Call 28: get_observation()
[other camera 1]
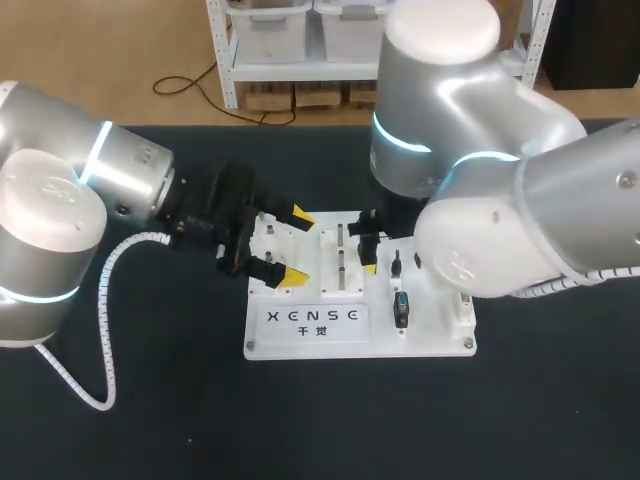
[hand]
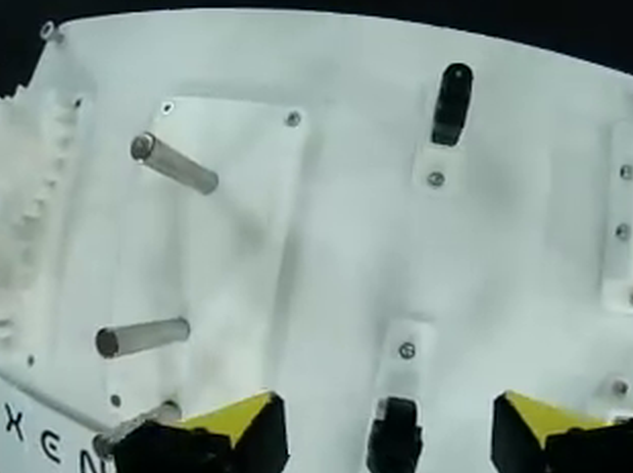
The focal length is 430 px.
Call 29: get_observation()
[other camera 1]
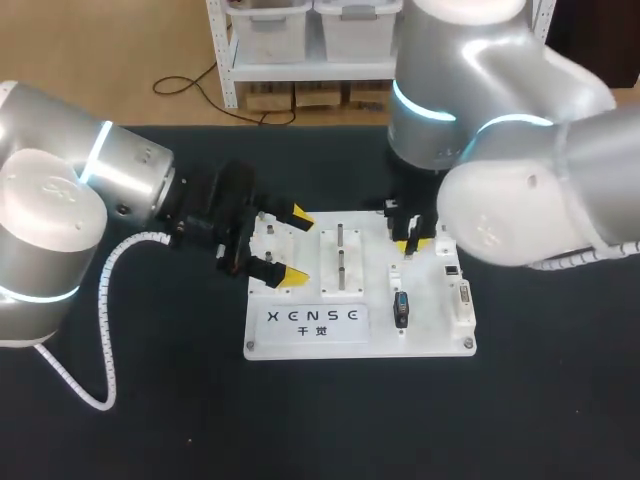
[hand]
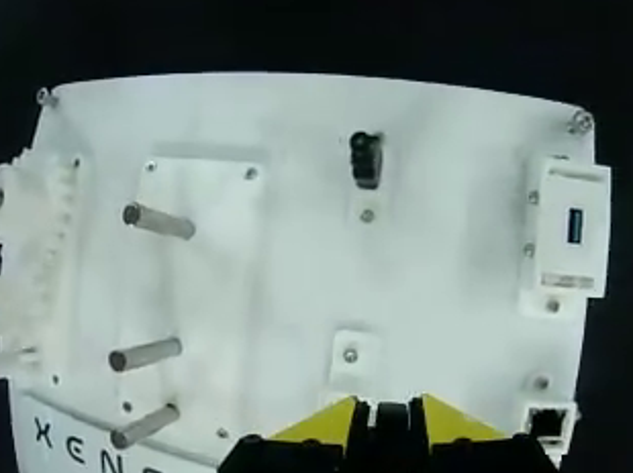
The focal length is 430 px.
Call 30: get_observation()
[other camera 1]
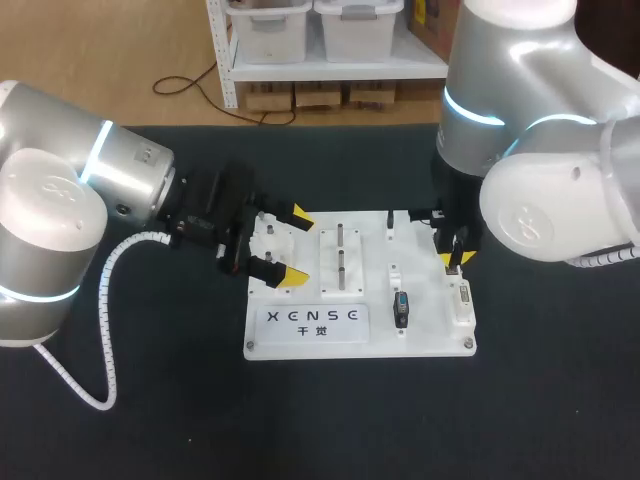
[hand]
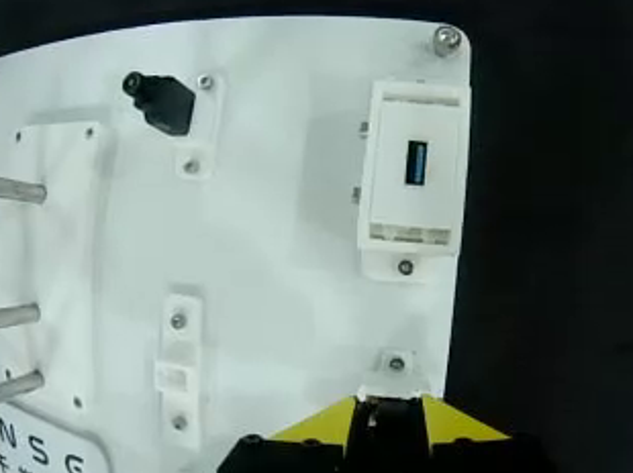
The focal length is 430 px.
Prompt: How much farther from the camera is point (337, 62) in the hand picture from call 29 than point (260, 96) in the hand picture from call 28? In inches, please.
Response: 1.4 inches.

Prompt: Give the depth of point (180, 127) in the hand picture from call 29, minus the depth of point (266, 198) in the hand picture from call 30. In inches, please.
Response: 1.8 inches.

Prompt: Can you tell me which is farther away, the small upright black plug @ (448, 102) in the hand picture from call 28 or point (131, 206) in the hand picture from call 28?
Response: Point (131, 206) in the hand picture from call 28.

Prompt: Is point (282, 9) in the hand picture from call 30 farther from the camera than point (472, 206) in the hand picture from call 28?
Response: Yes.

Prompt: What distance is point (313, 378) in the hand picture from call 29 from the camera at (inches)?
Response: About 6.6 inches.

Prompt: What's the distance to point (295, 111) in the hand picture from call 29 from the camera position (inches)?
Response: About 7.1 inches.

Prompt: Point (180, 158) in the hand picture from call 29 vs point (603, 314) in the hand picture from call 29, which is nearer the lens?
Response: Point (603, 314) in the hand picture from call 29.

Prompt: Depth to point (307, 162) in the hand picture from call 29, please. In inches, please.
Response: About 6.9 inches.

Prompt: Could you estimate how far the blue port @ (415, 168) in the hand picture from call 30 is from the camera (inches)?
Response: About 4.6 inches.

